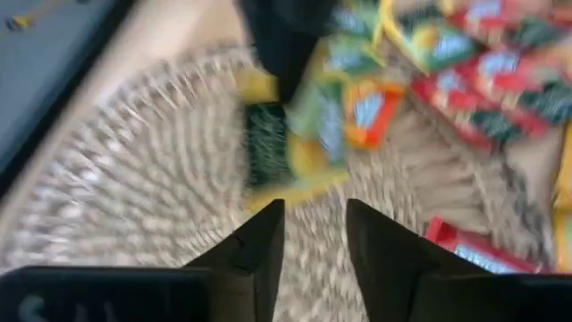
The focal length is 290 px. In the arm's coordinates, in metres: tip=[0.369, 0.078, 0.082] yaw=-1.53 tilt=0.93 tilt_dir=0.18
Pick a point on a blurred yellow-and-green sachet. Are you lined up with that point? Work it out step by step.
Blurred yellow-and-green sachet: at (284, 148)
Spot straight below the gripper: (329, 263)
Gap right in the picture ≈ -0.027 m
Gap up in the picture ≈ 0.084 m
Picture right, in the arm's axes = (cos(yaw), sin(yaw)) = (cos(-1.53), sin(-1.53)) = (0.041, -0.999)
Picture up, in the arm's axes = (-sin(yaw), cos(yaw)) = (0.999, 0.041)
Move = gap right * picture right + gap up * picture up = -0.027 * (0.041, -0.999) + 0.084 * (0.999, 0.041) = (0.083, 0.030) m
Target = tip + move = (0.369, 0.078) + (0.083, 0.030) = (0.452, 0.108) m
Distance to move = sqrt(0.083^2 + 0.030^2) = 0.088 m
Lined up (within 0.02 m)? 0.088 >= 0.02, so no
